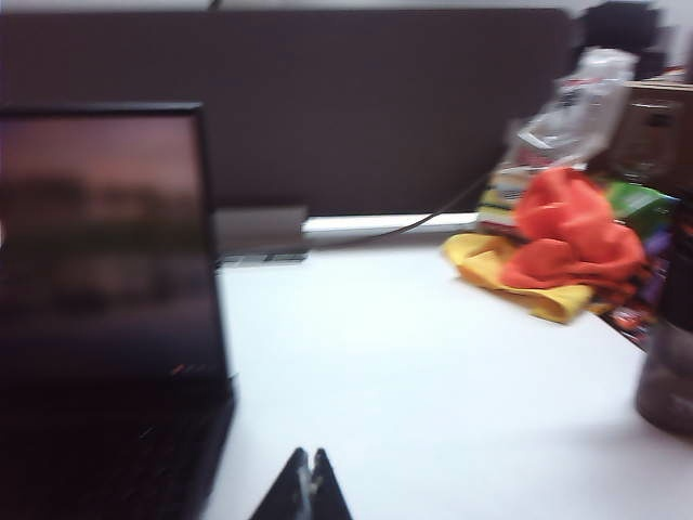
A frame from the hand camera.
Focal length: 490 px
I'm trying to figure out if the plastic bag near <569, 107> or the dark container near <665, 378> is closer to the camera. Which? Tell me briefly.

Pretty sure it's the dark container.

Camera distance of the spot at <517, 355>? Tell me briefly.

Somewhere near 0.516 meters.

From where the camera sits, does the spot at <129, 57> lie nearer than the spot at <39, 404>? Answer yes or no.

No.

